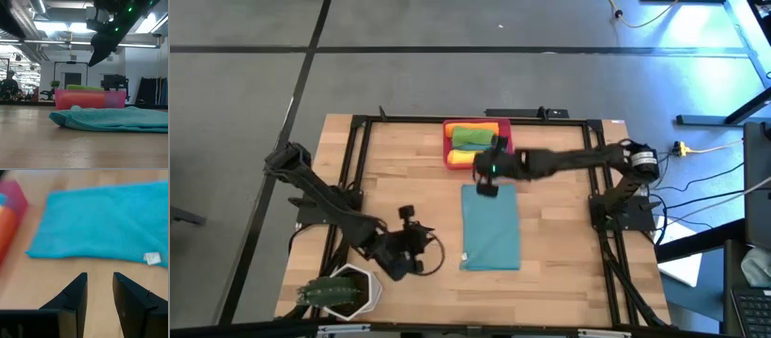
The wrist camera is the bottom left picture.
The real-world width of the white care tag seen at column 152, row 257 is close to 27 mm.
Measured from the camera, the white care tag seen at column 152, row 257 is 256 mm away.
